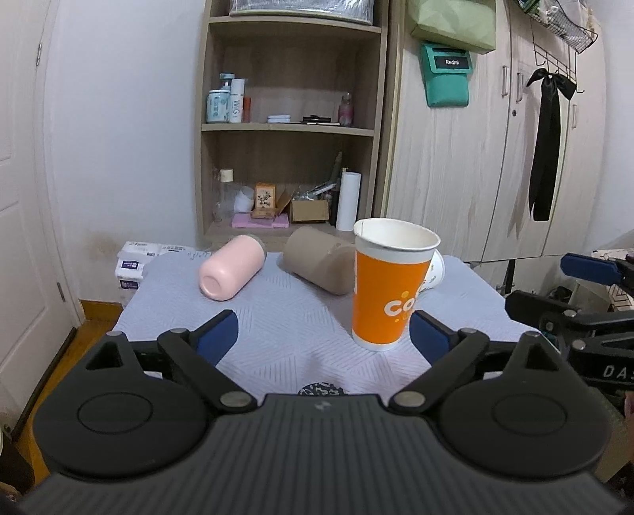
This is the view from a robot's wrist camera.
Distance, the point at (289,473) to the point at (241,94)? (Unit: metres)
0.841 m or so.
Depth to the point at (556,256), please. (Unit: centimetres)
Depth: 101.4 cm.
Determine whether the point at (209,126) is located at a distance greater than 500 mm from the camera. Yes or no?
yes
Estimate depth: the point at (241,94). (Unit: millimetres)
About 716 mm from the camera.
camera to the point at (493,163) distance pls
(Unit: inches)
The depth is 30.1 in.
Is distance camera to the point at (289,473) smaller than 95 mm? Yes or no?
yes
